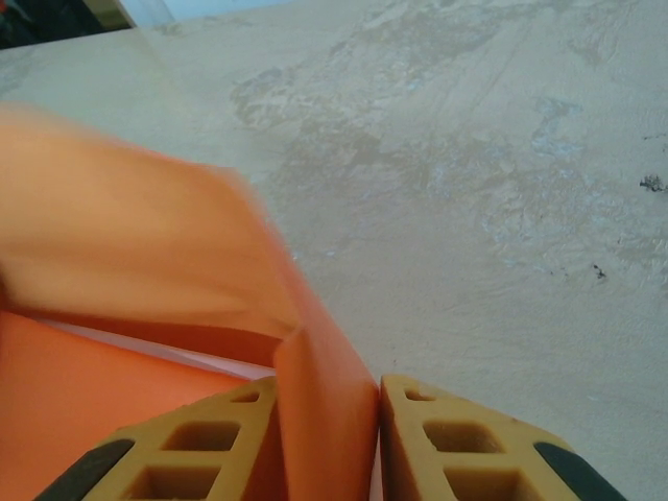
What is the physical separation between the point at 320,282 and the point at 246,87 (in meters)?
0.23

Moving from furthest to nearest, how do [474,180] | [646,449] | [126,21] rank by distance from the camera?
1. [126,21]
2. [474,180]
3. [646,449]

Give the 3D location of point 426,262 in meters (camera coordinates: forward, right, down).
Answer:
(0.266, 0.061, 0.009)

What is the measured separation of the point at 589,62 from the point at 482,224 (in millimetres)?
167

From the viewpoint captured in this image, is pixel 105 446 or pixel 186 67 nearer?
pixel 105 446

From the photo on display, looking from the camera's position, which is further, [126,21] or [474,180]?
[126,21]

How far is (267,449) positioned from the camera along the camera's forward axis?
68 millimetres

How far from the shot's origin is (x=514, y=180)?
0.28 metres

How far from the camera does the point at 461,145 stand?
304 millimetres

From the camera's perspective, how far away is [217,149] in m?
0.37

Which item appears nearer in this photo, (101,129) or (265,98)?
(265,98)

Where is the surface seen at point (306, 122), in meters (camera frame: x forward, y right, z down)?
(0.357, -0.022, -0.109)

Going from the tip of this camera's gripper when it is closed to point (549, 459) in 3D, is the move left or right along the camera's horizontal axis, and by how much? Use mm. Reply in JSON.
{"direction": "right", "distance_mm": 31}

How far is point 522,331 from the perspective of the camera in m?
0.23

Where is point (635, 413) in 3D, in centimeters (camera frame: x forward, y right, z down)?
(19.9, 14.8, 8.1)

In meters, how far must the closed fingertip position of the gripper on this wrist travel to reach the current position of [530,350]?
0.17

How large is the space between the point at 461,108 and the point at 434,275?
14.6 centimetres

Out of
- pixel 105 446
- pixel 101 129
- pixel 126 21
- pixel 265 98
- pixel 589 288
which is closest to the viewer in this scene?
pixel 105 446

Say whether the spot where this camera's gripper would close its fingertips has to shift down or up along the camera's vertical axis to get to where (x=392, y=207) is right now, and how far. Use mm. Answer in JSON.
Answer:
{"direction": "up", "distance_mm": 63}

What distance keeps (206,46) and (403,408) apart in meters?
0.49

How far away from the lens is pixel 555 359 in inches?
8.63

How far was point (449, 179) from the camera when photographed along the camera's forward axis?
29.2 cm

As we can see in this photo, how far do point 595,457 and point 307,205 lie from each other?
0.23m

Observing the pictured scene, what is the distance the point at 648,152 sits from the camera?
0.865ft

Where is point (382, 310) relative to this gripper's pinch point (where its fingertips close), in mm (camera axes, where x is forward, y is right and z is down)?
(163, 31, 5)

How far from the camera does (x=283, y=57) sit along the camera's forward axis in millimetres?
412
